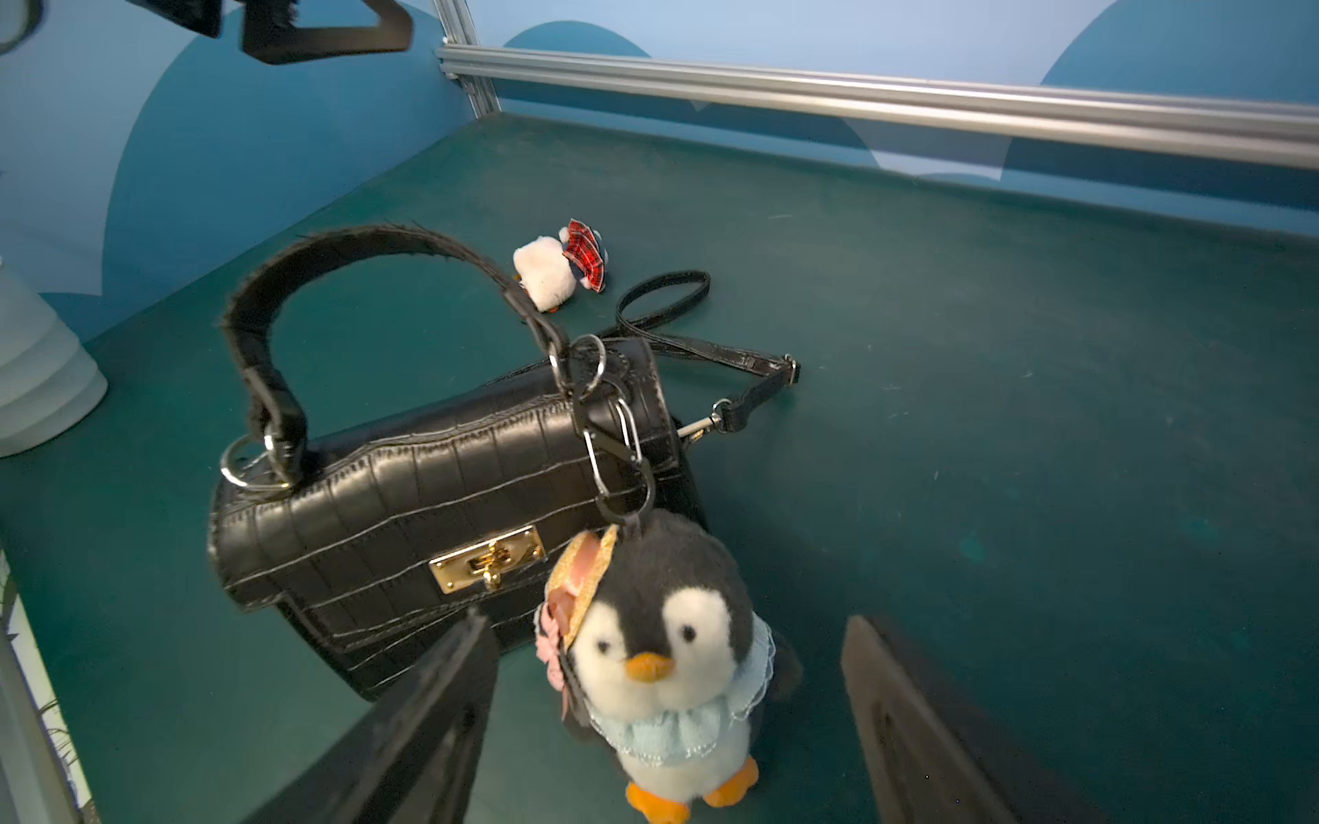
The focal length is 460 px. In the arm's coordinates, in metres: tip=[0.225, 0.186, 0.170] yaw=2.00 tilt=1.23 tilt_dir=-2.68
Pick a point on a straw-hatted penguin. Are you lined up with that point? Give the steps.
Straw-hatted penguin: at (668, 671)
Going straight down, the gripper lands at: (686, 745)
Error right in the picture ≈ -0.003 m
Error up in the picture ≈ 0.013 m
Picture right, in the arm's axes = (cos(yaw), sin(yaw)) = (cos(2.00), sin(2.00)) = (-0.416, 0.909)
Picture up, in the arm's axes = (-sin(yaw), cos(yaw)) = (-0.909, -0.416)
Move = error right × picture right + error up × picture up = -0.003 × (-0.416, 0.909) + 0.013 × (-0.909, -0.416) = (-0.011, -0.008) m
Goal = tip + move = (0.225, 0.186) + (-0.011, -0.008) = (0.214, 0.178) m
Distance to move = √((-0.011)² + (-0.008)²) = 0.014 m
Lined up (within 0.02 m)? 0.014 < 0.02, so yes
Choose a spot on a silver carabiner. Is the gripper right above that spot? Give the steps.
Silver carabiner: at (616, 456)
Going straight down, the gripper lands at: (686, 745)
Error right in the picture ≈ -0.019 m
Error up in the picture ≈ 0.076 m
Picture right, in the arm's axes = (cos(yaw), sin(yaw)) = (cos(2.00), sin(2.00)) = (-0.416, 0.909)
Picture up, in the arm's axes = (-sin(yaw), cos(yaw)) = (-0.909, -0.416)
Move = error right × picture right + error up × picture up = -0.019 × (-0.416, 0.909) + 0.076 × (-0.909, -0.416) = (-0.061, -0.049) m
Goal = tip + move = (0.225, 0.186) + (-0.061, -0.049) = (0.164, 0.137) m
Distance to move = √((-0.061)² + (-0.049)²) = 0.078 m
Lined up (within 0.02 m)? 0.078 ≥ 0.02, so no
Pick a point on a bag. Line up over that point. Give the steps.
Bag: at (401, 514)
Going straight down, the gripper lands at: (686, 745)
Error right in the picture ≈ -0.102 m
Error up in the picture ≈ 0.061 m
Picture right, in the arm's axes = (cos(yaw), sin(yaw)) = (cos(2.00), sin(2.00)) = (-0.416, 0.909)
Picture up, in the arm's axes = (-sin(yaw), cos(yaw)) = (-0.909, -0.416)
Move = error right × picture right + error up × picture up = -0.102 × (-0.416, 0.909) + 0.061 × (-0.909, -0.416) = (-0.013, -0.118) m
Goal = tip + move = (0.225, 0.186) + (-0.013, -0.118) = (0.212, 0.068) m
Distance to move = √((-0.013)² + (-0.118)²) = 0.119 m
Lined up before the move (within 0.02 m)? 0.119 ≥ 0.02, so no
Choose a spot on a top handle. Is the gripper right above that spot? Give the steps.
Top handle: at (343, 247)
Going straight down, the gripper lands at: (686, 745)
Error right in the picture ≈ -0.110 m
Error up in the picture ≈ 0.118 m
Picture right, in the arm's axes = (cos(yaw), sin(yaw)) = (cos(2.00), sin(2.00)) = (-0.416, 0.909)
Picture up, in the arm's axes = (-sin(yaw), cos(yaw)) = (-0.909, -0.416)
Move = error right × picture right + error up × picture up = -0.110 × (-0.416, 0.909) + 0.118 × (-0.909, -0.416) = (-0.062, -0.149) m
Goal = tip + move = (0.225, 0.186) + (-0.062, -0.149) = (0.163, 0.037) m
Distance to move = √((-0.062)² + (-0.149)²) = 0.161 m
Lined up (within 0.02 m)? 0.161 ≥ 0.02, so no
